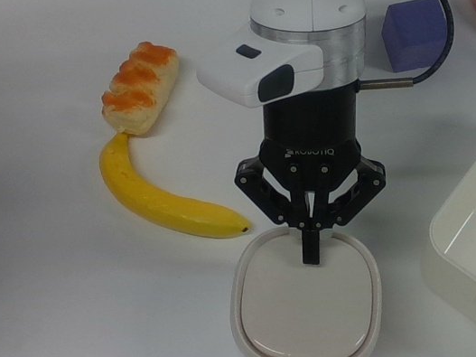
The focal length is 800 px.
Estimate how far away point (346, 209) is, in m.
0.679
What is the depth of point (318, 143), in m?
0.623
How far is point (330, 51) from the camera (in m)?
0.583
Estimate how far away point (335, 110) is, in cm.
61.6
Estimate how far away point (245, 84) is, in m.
0.556
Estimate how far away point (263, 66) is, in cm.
56.4
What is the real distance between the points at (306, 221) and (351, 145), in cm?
8.3
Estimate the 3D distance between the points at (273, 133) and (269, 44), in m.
0.083
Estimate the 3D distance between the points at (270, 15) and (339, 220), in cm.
19.7
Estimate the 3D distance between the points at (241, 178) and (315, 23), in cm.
16.3
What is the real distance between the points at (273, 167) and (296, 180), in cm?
2.3
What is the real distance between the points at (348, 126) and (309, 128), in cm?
3.4
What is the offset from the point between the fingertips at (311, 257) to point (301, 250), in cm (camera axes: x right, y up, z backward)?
-0.9, 0.7, 1.1
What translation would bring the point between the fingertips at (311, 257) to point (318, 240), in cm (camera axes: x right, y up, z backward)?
0.6, 1.7, 1.7
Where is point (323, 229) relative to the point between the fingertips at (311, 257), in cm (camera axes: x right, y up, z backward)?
1.0, 2.8, 3.0
